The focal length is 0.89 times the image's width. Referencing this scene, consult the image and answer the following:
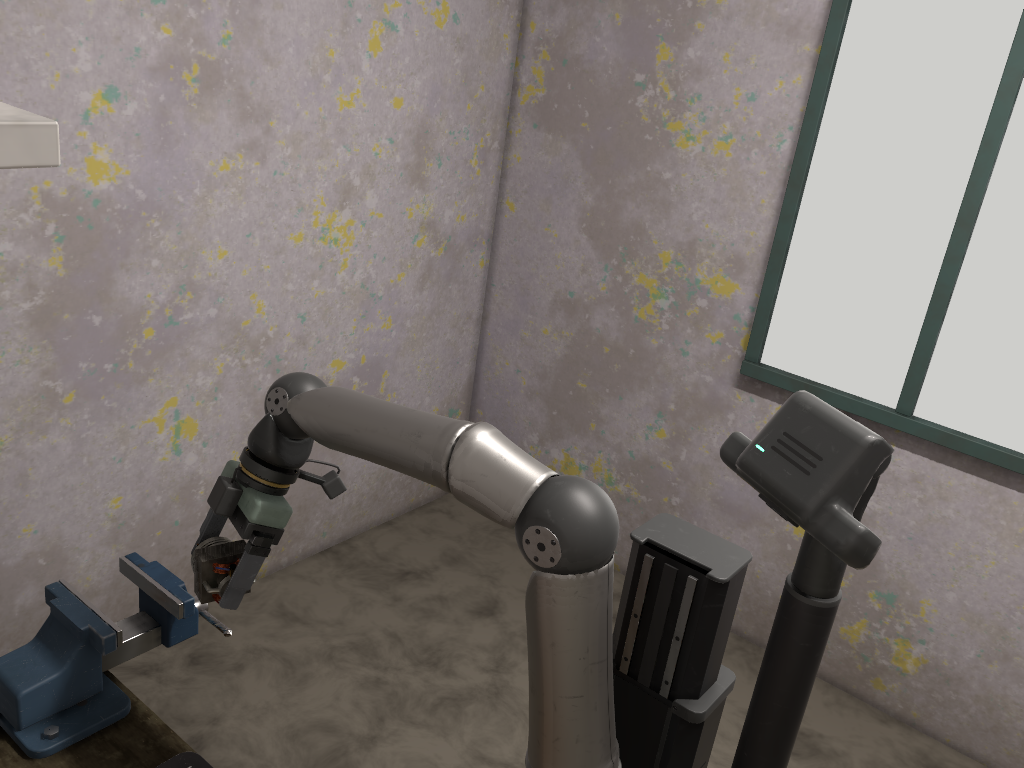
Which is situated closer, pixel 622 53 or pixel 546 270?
pixel 622 53

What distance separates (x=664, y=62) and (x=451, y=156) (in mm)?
677

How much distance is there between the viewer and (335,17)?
226.8 centimetres

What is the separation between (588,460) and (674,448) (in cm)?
32.9

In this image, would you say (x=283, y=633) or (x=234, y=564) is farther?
(x=283, y=633)

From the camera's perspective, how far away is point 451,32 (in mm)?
2595

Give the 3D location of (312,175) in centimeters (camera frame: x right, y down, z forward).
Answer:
(-51.7, -54.0, 237.7)

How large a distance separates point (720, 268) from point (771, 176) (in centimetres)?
28.7

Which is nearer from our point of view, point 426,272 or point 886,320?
point 886,320

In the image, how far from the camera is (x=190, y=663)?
7.741ft

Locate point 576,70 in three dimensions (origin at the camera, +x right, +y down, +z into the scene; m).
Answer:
(0.191, -0.930, 2.724)

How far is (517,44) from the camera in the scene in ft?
9.292

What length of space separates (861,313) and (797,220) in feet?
0.960

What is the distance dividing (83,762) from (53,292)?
3.810 feet

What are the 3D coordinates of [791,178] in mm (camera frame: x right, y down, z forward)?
(720, -530, 2365)

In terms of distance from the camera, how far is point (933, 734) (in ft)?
8.135

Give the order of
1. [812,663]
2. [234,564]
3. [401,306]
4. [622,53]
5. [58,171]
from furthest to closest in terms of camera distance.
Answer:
[401,306] > [622,53] > [58,171] > [234,564] > [812,663]

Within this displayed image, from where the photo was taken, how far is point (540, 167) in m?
2.878

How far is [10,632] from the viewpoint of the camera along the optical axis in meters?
2.132

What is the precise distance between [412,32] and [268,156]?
56.1 centimetres

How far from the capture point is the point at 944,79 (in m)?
2.118

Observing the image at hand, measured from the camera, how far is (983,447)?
2.207 m

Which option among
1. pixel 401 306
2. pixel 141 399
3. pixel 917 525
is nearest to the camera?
pixel 141 399
